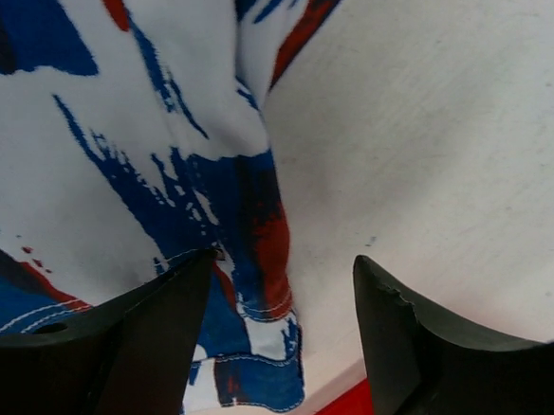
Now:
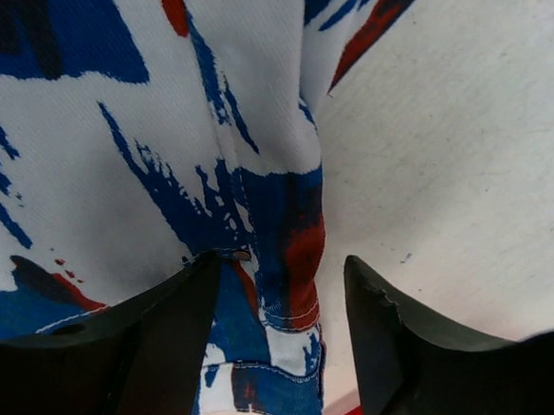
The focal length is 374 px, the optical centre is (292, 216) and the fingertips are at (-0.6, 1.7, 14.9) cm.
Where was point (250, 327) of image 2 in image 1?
[230, 320]
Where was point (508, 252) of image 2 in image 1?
[469, 232]
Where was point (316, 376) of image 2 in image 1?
[295, 358]
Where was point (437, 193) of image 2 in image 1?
[393, 177]
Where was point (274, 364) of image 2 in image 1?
[255, 352]
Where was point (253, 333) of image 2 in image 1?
[233, 325]
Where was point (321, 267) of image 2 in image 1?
[289, 253]
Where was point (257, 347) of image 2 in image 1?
[237, 339]
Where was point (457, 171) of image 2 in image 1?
[409, 155]
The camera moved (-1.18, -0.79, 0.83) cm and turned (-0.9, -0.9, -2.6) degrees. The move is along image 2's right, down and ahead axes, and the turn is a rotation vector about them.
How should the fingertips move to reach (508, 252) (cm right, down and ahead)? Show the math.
Match in image 1: (469, 232)
Lens distortion: small
Without the rotation = (469, 232) rotated by (0.9, 0.9, 2.6) degrees = (475, 234)
Shift in x = 475 - 508 = -33 px
Pixels from centre = 475 - 292 = 183 px
Depth = (focal length * move right - pixels from centre * move ahead) / shift = (374 * (-1.18) - 183 * 0.83) / (-33) = (-441.32 - 151.89) / (-33) = -593.21 / (-33) = 18.0 cm
Right of the camera ~ 10.6 cm
Down from the camera ~ 1.8 cm
From the fingertips = (right, down, depth) - fingertips = (10.6, 1.8, 18.0) - (-0.6, 1.7, 14.9) = (11.2, 0.1, 3.1) cm
Between the fingers? no
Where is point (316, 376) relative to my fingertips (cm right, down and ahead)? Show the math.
Match in image 1: (295, 358)
Lens distortion: small
Without the rotation = (295, 358) rotated by (0.9, 0.9, 2.6) degrees = (295, 351)
Shift in y = 351 - 376 = -25 px
Pixels from centre = 351 - 216 = 135 px
Depth = (focal length * move down - pixels from centre * move ahead) / shift = (374 * (-0.79) - 135 * 0.83) / (-25) = (-295.46 - 112.05) / (-25) = -407.51 / (-25) = 16.3 cm
Right of the camera = (x - centre x) * depth / focal length = (316 - 292) * 16.3 / 374 = 1.0 cm
Down from the camera = (y - centre y) * depth / focal length = (376 - 216) * 16.3 / 374 = 7.0 cm
From the fingertips = (right, down, depth) - fingertips = (1.0, 7.0, 16.3) - (-0.6, 1.7, 14.9) = (1.6, 5.3, 1.4) cm
Between the fingers? no
